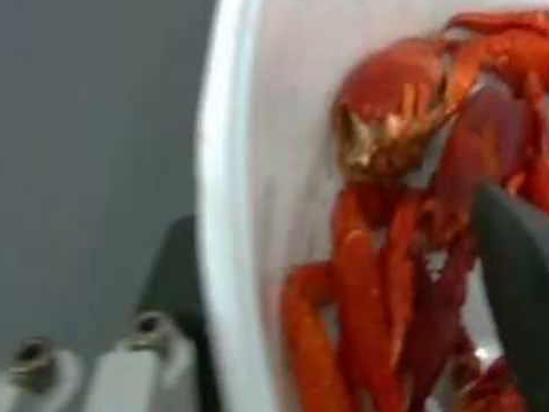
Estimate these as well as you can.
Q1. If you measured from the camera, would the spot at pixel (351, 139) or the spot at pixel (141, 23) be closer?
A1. the spot at pixel (351, 139)

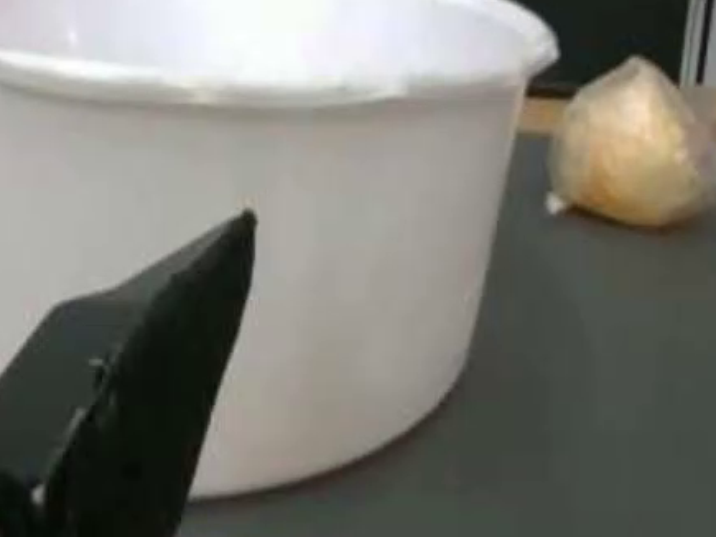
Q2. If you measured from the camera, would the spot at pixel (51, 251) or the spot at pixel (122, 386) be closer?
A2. the spot at pixel (122, 386)

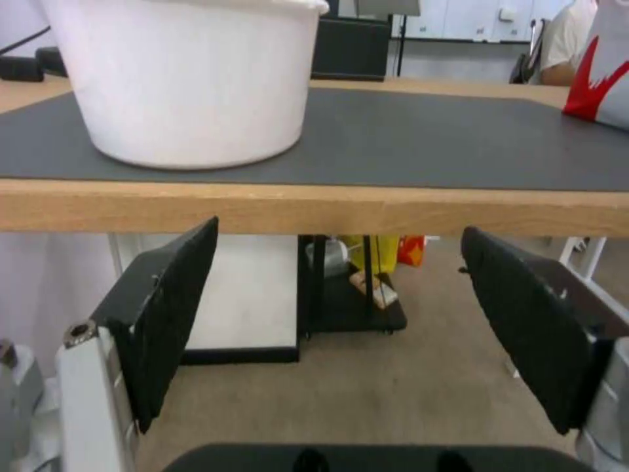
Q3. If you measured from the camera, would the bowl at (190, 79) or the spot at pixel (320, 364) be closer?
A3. the bowl at (190, 79)

